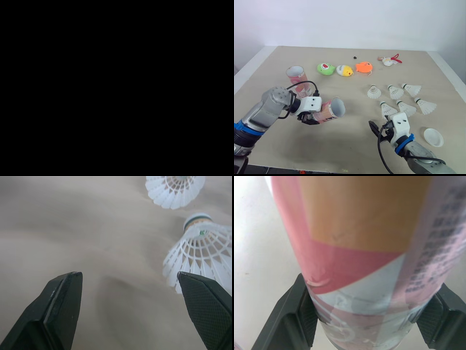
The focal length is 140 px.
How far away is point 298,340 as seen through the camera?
0.063 metres

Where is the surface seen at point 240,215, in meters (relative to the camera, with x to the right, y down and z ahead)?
(-0.109, -0.047, 0.139)

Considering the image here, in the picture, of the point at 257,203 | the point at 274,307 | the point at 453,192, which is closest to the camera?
the point at 453,192

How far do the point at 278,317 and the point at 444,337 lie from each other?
0.070 meters

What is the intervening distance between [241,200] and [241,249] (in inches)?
1.96

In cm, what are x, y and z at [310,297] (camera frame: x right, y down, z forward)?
(-1.9, 1.6, 6.7)

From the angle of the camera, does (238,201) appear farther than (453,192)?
Yes

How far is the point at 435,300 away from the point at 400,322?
18 millimetres

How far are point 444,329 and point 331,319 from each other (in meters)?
0.049

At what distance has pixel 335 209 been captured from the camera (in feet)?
0.137

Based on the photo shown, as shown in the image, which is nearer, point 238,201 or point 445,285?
point 445,285

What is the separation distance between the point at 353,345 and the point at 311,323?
2.3 centimetres

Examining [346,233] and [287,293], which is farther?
[287,293]

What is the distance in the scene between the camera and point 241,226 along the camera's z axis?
0.139 m

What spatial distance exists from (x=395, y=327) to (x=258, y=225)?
14.8 centimetres

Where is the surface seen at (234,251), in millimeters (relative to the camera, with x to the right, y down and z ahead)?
(-113, -11, 137)

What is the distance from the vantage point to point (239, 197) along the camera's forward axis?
140mm

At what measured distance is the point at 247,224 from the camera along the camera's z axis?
0.138 meters

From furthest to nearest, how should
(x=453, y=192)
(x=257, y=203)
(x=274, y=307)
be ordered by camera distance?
(x=257, y=203) > (x=274, y=307) > (x=453, y=192)

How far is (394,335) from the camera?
67mm

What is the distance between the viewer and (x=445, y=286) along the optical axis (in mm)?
66

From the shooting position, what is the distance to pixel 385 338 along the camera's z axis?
2.59 inches

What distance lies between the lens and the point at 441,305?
6.0cm
